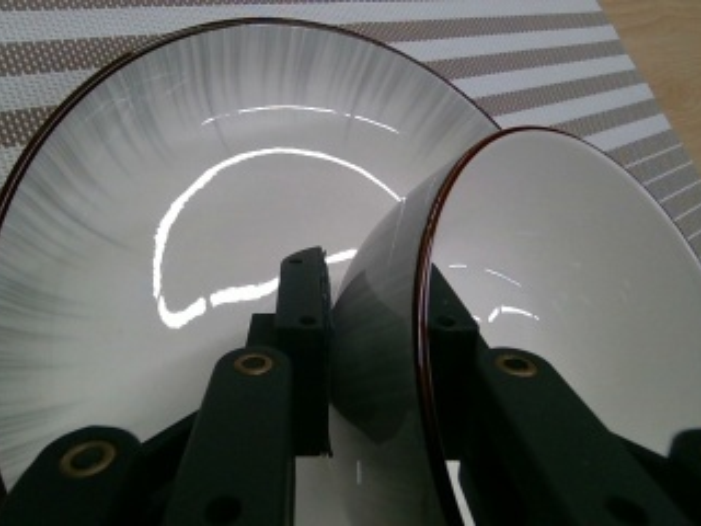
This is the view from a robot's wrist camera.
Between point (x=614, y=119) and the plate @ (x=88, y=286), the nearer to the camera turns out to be the plate @ (x=88, y=286).
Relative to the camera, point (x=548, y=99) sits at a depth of 10.2 inches.
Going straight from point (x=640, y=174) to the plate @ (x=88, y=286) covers 11.3 inches.
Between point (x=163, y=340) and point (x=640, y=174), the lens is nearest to point (x=163, y=340).
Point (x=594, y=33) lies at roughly 12.1 inches from the camera.
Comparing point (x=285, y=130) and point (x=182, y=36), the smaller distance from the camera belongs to point (x=182, y=36).
